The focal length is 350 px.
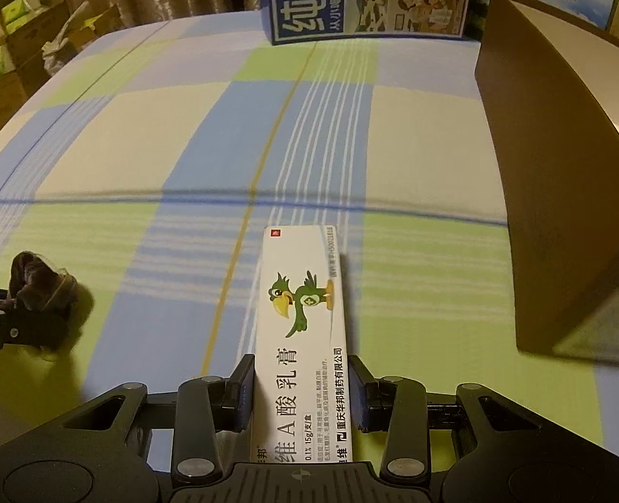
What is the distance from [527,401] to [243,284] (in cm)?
17.0

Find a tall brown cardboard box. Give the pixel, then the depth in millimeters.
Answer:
(564, 196), 142 millimeters

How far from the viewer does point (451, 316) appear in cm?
18.4

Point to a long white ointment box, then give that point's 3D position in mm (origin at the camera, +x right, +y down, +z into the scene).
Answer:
(306, 325), at (-1, 28, 138)

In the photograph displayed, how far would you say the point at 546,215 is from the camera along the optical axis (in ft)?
0.531

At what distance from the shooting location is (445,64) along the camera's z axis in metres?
0.371

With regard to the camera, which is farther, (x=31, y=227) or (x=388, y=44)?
(x=388, y=44)

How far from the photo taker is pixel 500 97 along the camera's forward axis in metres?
0.257

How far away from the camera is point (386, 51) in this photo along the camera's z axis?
38.9cm

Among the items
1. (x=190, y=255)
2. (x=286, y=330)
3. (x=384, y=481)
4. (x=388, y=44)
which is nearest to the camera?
(x=384, y=481)

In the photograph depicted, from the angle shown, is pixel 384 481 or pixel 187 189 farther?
pixel 187 189

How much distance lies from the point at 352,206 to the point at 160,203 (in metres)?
0.135

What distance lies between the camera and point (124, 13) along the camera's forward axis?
3.995 feet

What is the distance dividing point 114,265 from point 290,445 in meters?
0.168

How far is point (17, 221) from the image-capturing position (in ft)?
0.797

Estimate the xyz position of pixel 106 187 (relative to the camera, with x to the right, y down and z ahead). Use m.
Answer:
(-0.164, -0.055, 0.256)

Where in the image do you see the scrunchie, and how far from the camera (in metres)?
(40, 282), 0.161 metres

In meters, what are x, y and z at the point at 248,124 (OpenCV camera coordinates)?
(-0.051, -0.109, 0.293)

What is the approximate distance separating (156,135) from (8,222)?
0.540ft

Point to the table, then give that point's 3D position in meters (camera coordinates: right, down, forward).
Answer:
[157,138], at (-0.135, -0.103, 0.291)

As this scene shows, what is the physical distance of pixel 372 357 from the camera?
172 mm
